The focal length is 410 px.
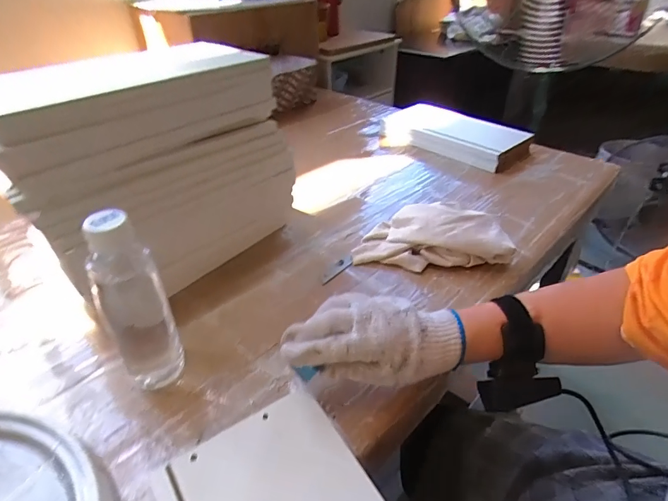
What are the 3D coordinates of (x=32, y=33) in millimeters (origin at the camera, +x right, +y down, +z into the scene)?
(-981, -708, 1345)

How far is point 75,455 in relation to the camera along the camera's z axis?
329mm

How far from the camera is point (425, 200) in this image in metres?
0.754

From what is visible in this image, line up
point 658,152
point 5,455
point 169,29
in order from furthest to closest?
point 658,152 > point 169,29 > point 5,455

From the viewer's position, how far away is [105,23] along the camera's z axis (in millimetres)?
1239

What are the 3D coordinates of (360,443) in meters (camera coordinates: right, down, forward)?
(0.024, 0.172, 0.368)

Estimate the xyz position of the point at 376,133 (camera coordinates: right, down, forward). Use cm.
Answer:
(10.7, -29.3, 103.5)

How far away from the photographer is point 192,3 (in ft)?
4.407

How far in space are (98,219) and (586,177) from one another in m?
0.840

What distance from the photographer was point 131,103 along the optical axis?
0.427 m

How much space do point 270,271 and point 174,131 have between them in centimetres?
21.5

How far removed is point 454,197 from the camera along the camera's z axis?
2.497ft

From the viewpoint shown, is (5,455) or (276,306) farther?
(276,306)

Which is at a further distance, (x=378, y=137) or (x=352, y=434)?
(x=378, y=137)

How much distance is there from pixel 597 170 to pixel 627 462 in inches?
23.15

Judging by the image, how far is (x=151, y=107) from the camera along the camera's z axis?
1.451 feet

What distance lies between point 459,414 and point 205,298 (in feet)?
1.293

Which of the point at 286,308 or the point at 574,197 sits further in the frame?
the point at 574,197

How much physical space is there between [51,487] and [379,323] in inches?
11.15

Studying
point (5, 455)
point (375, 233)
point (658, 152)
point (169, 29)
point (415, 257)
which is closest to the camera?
point (5, 455)

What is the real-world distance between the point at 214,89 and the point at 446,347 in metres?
0.378

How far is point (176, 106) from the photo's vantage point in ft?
1.504

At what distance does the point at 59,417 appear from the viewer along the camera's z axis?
1.278ft
